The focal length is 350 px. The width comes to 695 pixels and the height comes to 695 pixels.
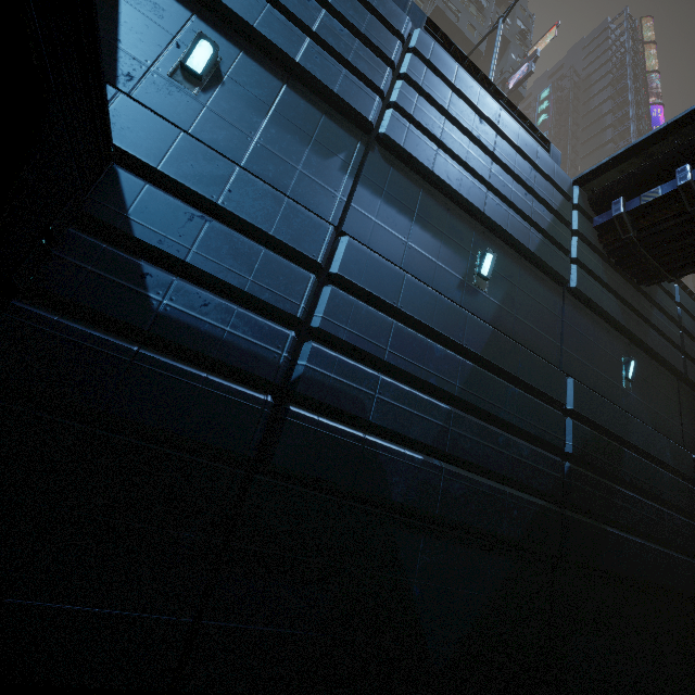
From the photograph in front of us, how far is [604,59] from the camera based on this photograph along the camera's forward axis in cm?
5281

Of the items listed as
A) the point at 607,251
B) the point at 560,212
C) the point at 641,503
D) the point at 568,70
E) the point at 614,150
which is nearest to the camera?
the point at 641,503

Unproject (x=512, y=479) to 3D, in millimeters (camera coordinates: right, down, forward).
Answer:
(2894, 2321, 6113)

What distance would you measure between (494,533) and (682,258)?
918 cm

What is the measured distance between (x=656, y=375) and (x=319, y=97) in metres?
11.8

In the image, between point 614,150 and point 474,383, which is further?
point 614,150

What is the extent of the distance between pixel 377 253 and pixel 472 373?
8.85 feet

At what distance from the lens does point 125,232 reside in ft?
12.9

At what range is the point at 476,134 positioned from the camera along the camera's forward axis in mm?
7895

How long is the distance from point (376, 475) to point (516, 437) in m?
3.43

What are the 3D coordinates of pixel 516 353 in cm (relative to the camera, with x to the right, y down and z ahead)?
(336, 12, 691)

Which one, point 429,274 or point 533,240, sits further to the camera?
point 533,240

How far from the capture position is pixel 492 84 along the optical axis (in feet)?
31.2

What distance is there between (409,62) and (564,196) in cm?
548

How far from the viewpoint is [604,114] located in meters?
48.4

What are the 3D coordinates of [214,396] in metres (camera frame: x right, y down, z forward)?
(-1.53, 0.57, 4.00)

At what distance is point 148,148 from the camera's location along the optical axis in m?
4.23

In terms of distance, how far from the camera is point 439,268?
262 inches

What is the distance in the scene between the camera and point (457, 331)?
20.4 ft

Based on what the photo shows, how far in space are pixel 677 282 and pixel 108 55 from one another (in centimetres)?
1877

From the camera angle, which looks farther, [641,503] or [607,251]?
[607,251]

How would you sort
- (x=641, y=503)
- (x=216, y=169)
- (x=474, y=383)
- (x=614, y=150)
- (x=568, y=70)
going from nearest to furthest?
(x=216, y=169)
(x=474, y=383)
(x=641, y=503)
(x=614, y=150)
(x=568, y=70)

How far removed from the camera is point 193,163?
447cm
